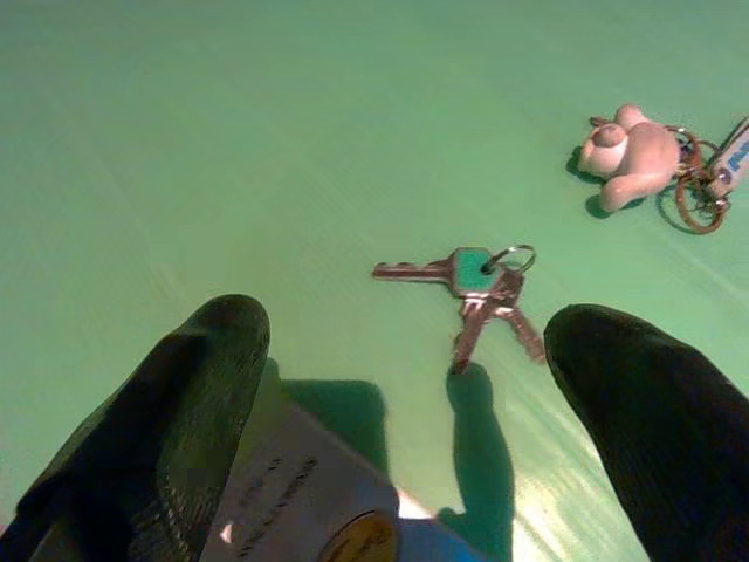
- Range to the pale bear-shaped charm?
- 19.6cm.
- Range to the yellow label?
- 13.7cm.
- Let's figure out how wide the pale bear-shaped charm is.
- 3.4cm.
